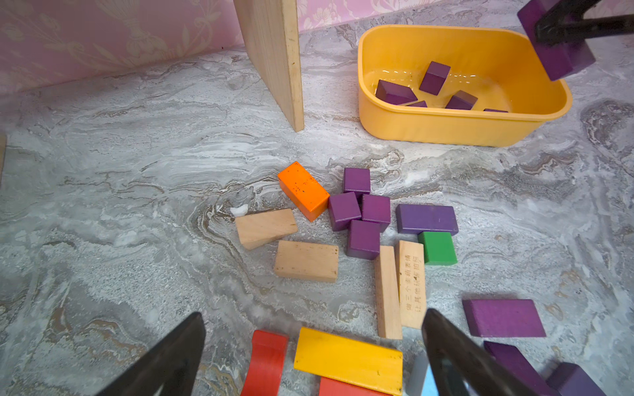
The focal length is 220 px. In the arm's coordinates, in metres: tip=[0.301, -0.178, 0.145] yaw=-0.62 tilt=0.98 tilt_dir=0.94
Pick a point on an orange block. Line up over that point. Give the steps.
Orange block: pixel (309, 195)
Spot straight below the gripper: (312, 324)
Gap right in the picture: about -0.004 m
Gap up in the picture: about 0.115 m
Picture right, in the arm's axes = (cos(yaw), sin(yaw)) = (cos(-0.62), sin(-0.62)) = (0.814, -0.581)
Picture up, in the arm's axes = (-sin(yaw), cos(yaw)) = (0.581, 0.814)
Move = gap right * picture right + gap up * picture up = -0.004 * (0.814, -0.581) + 0.115 * (0.581, 0.814) = (0.064, 0.096) m
New position = tip + move = (0.301, -0.178) + (0.064, 0.096) = (0.365, -0.082) m
Distance to move = sqrt(0.064^2 + 0.096^2) = 0.115 m
Already lined up (within 0.02 m)? 0.115 >= 0.02, so no
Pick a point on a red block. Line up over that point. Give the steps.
Red block: pixel (263, 380)
Spot straight below the gripper: (312, 324)
Gap right in the picture: about -0.042 m
Gap up in the picture: about -0.038 m
Picture right, in the arm's axes = (cos(yaw), sin(yaw)) = (cos(-0.62), sin(-0.62)) = (0.814, -0.581)
Picture up, in the arm's axes = (-sin(yaw), cos(yaw)) = (0.581, 0.814)
Move = gap right * picture right + gap up * picture up = -0.042 * (0.814, -0.581) + (-0.038) * (0.581, 0.814) = (-0.056, -0.007) m
New position = tip + move = (0.301, -0.178) + (-0.056, -0.007) = (0.245, -0.185) m
Distance to move = sqrt((-0.056)^2 + (-0.007)^2) = 0.056 m
Already lined up (within 0.02 m)? 0.056 >= 0.02, so no
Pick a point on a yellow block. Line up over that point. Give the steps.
Yellow block: pixel (360, 363)
Spot straight below the gripper: (312, 324)
Gap right in the picture: about 0.040 m
Gap up in the picture: about -0.028 m
Picture right, in the arm's axes = (cos(yaw), sin(yaw)) = (cos(-0.62), sin(-0.62)) = (0.814, -0.581)
Picture up, in the arm's axes = (-sin(yaw), cos(yaw)) = (0.581, 0.814)
Move = gap right * picture right + gap up * picture up = 0.040 * (0.814, -0.581) + (-0.028) * (0.581, 0.814) = (0.016, -0.046) m
New position = tip + move = (0.301, -0.178) + (0.016, -0.046) = (0.317, -0.224) m
Distance to move = sqrt(0.016^2 + (-0.046)^2) = 0.049 m
Already lined up (within 0.02 m)? 0.049 >= 0.02, so no
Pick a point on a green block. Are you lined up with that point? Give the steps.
Green block: pixel (437, 242)
Spot straight below the gripper: (312, 324)
Gap right in the picture: about 0.131 m
Gap up in the picture: about 0.069 m
Picture right, in the arm's axes = (cos(yaw), sin(yaw)) = (cos(-0.62), sin(-0.62)) = (0.814, -0.581)
Picture up, in the arm's axes = (-sin(yaw), cos(yaw)) = (0.581, 0.814)
Move = gap right * picture right + gap up * picture up = 0.131 * (0.814, -0.581) + 0.069 * (0.581, 0.814) = (0.147, -0.020) m
New position = tip + move = (0.301, -0.178) + (0.147, -0.020) = (0.448, -0.198) m
Distance to move = sqrt(0.147^2 + (-0.020)^2) = 0.148 m
Lined up (within 0.02 m)? 0.148 >= 0.02, so no
